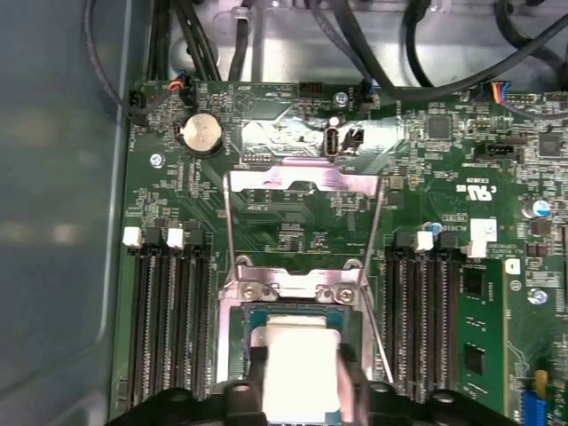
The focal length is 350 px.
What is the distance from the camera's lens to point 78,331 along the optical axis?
0.486 ft

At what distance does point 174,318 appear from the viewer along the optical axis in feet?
0.566

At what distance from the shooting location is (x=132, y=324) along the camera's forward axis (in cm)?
17.2

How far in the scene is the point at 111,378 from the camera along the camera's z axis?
0.561ft

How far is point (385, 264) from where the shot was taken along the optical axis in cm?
17.5

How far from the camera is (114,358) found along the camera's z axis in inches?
6.75

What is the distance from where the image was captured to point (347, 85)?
186 millimetres

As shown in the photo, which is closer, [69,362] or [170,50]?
[69,362]

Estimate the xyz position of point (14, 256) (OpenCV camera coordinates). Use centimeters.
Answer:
(-8.5, 1.3, 11.1)

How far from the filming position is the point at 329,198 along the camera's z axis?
180 millimetres

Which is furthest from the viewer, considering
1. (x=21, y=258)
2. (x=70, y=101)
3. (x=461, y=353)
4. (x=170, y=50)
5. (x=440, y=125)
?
(x=170, y=50)

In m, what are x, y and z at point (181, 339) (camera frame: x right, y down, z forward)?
(-0.049, 0.060, 0.172)

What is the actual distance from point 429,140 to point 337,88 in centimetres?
5.5

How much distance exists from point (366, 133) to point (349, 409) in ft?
0.420

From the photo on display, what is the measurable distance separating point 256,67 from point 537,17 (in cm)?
16.8

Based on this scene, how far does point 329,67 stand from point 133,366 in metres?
0.190

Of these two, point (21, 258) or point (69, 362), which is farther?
point (69, 362)

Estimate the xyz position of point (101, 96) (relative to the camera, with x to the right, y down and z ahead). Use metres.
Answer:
(-0.083, -0.055, 0.161)

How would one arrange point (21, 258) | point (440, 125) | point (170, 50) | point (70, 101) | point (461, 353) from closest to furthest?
1. point (21, 258)
2. point (70, 101)
3. point (461, 353)
4. point (440, 125)
5. point (170, 50)

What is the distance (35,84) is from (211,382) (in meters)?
0.144

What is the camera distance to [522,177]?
0.181 m

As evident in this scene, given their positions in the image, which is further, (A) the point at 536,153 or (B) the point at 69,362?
(A) the point at 536,153

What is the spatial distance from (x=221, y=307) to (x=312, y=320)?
4.6 centimetres
